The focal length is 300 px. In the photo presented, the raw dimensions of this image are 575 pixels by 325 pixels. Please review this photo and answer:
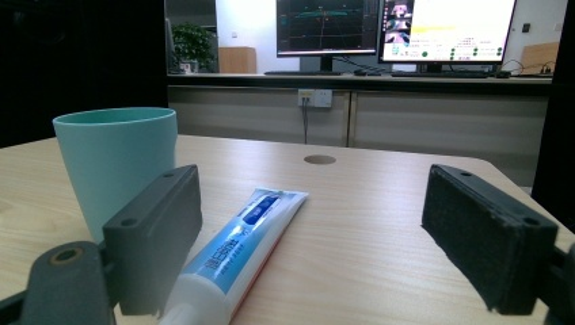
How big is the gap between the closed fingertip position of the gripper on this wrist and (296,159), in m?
0.341

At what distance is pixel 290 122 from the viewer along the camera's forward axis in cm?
153.2

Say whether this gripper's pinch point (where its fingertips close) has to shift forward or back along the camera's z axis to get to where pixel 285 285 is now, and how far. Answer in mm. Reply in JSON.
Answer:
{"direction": "forward", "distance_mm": 81}

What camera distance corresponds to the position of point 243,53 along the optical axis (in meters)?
2.334

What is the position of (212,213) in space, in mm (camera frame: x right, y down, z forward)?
(-73, 50, 288)

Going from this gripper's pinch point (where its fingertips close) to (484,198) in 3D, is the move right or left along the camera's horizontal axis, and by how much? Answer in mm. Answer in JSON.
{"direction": "right", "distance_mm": 39}

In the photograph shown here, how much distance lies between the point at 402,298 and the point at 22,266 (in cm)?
26.2

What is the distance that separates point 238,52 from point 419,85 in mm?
1687

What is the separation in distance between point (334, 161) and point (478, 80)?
82.6 centimetres

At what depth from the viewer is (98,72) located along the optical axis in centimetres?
126.7

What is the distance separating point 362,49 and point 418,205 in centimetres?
154.8

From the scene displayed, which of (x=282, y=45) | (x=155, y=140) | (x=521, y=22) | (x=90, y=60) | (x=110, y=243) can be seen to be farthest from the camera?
(x=521, y=22)

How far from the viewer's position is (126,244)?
0.062m

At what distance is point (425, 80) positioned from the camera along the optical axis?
103.6cm

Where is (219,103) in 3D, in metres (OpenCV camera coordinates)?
(-0.369, -0.319, 1.603)

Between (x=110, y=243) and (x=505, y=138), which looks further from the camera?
(x=505, y=138)

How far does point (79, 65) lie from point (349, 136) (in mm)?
1253

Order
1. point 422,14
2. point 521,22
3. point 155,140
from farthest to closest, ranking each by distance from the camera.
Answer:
1. point 521,22
2. point 422,14
3. point 155,140

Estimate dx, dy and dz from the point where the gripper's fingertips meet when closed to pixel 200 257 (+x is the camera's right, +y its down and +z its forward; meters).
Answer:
(-0.057, 0.047, 0.051)

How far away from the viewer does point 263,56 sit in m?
2.846

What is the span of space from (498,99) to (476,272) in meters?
1.494

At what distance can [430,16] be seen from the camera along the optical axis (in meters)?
1.467

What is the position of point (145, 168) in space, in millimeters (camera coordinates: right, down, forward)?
(-105, 5, 218)

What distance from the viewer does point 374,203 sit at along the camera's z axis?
30.9 cm

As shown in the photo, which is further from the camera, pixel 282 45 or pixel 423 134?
pixel 282 45

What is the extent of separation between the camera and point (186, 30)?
2.058 metres

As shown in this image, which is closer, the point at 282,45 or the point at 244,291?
the point at 244,291
